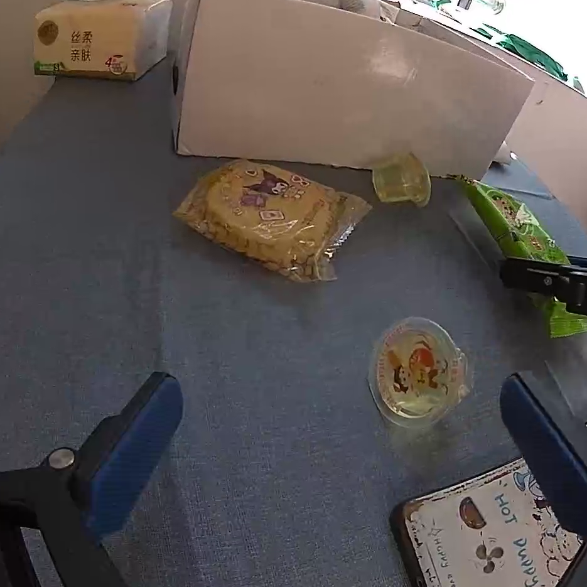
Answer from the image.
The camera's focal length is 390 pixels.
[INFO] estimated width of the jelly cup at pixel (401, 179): 43 millimeters
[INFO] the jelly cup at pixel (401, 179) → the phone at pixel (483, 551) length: 234 millimeters
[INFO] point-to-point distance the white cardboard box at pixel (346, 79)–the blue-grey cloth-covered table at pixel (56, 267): 212 millimeters
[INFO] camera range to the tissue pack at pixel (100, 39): 269 millimeters
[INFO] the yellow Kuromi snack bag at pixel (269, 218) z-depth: 201 millimeters
